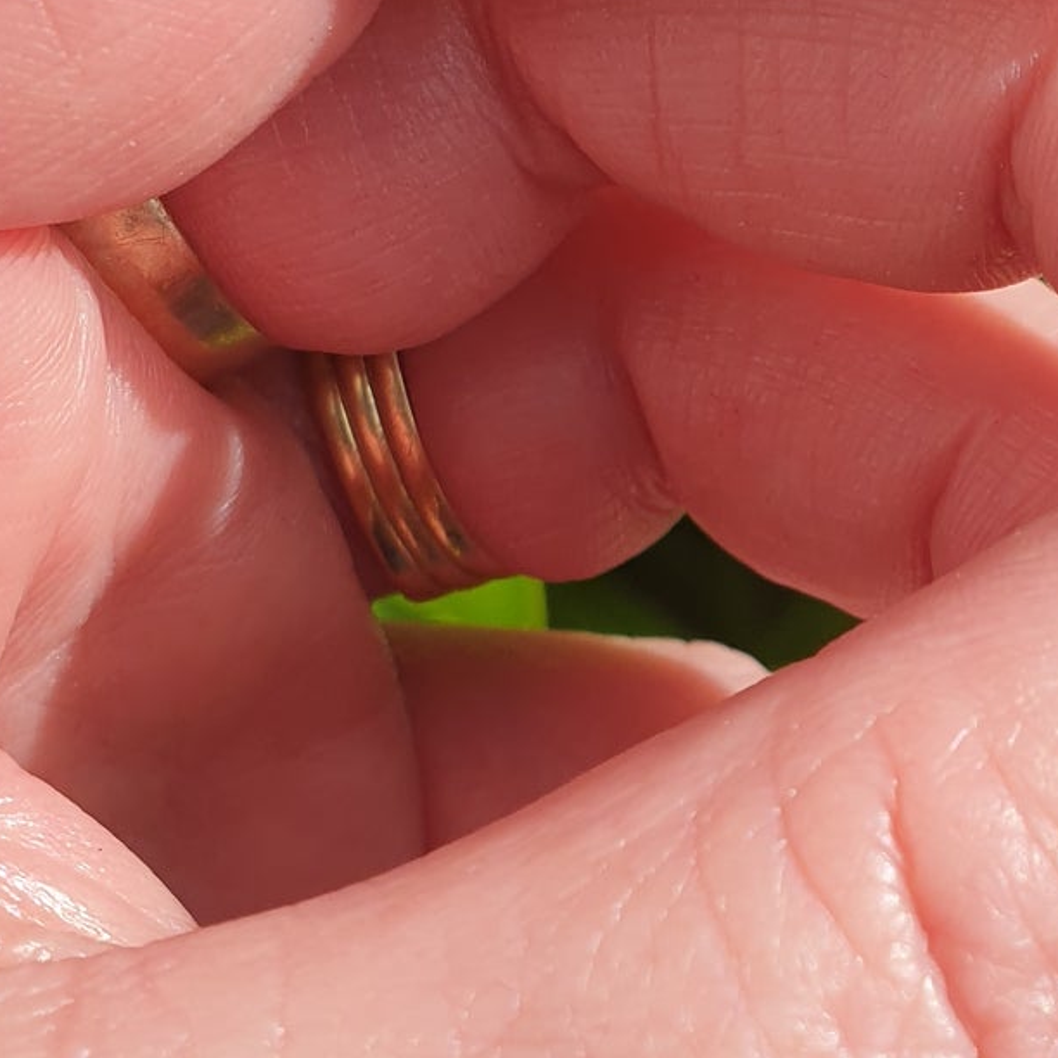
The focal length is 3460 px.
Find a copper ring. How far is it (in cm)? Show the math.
Pixel: (388, 474)
Edge pixels: (331, 351), (443, 590)
Span in pixels = √((443 − 331)² + (590 − 351)²) = 264 px
Real span ≈ 1.3 cm
Depth = focal length × real span ÷ span in pixels = 3460 × 1.3 ÷ 264 = 17.0 cm
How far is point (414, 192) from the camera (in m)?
0.165
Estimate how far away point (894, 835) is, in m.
0.120
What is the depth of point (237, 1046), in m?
0.117
